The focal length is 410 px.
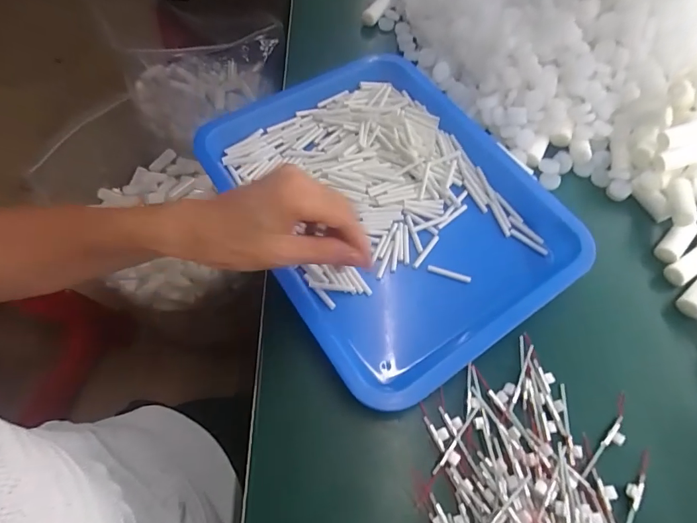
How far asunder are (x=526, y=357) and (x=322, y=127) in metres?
0.306

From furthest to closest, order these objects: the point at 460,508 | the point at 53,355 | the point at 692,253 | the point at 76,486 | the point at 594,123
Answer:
the point at 53,355, the point at 594,123, the point at 692,253, the point at 460,508, the point at 76,486

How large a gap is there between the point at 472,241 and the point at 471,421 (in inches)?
6.49

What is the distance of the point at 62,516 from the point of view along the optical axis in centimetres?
21.6

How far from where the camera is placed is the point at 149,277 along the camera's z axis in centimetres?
73.1

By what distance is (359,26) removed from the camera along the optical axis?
1.810 feet

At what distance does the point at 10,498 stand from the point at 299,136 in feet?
1.184

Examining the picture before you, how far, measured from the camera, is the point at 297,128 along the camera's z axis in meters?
0.450

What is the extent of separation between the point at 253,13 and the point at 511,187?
0.742 metres

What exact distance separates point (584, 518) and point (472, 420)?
0.309 ft

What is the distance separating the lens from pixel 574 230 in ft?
1.238

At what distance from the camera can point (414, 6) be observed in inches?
20.82

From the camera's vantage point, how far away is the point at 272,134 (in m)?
0.443

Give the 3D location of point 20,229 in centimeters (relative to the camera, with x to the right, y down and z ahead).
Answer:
(-23.7, -2.3, 30.8)

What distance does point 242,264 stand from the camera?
27.0 cm

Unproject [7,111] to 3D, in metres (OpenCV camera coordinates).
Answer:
(-1.317, -0.582, 1.637)

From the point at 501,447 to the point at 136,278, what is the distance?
628 millimetres

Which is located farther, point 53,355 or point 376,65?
point 53,355

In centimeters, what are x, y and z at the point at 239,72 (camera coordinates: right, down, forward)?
(-24.3, -42.6, 93.1)

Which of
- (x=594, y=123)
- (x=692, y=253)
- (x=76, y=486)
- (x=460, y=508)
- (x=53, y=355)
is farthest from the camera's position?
(x=53, y=355)

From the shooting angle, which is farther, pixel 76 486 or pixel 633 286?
pixel 633 286

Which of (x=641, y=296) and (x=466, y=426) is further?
(x=641, y=296)

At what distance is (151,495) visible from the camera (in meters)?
0.353
